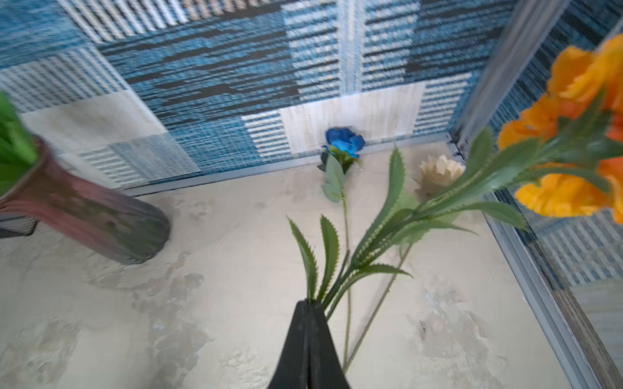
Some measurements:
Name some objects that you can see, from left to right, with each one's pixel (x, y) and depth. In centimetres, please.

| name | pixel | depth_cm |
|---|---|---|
| red green vase | [121, 228] | 33.9 |
| blue artificial rose | [343, 138] | 39.3 |
| cream artificial flower | [438, 173] | 32.6 |

